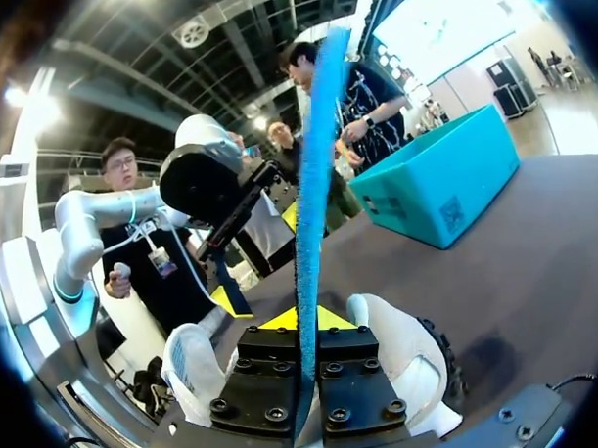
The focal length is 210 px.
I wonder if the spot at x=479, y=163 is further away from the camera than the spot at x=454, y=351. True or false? True.
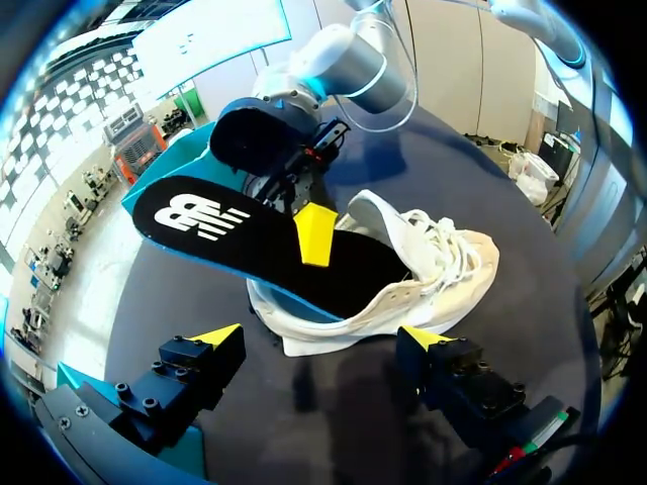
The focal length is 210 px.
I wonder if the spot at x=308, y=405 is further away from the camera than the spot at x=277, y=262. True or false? True.
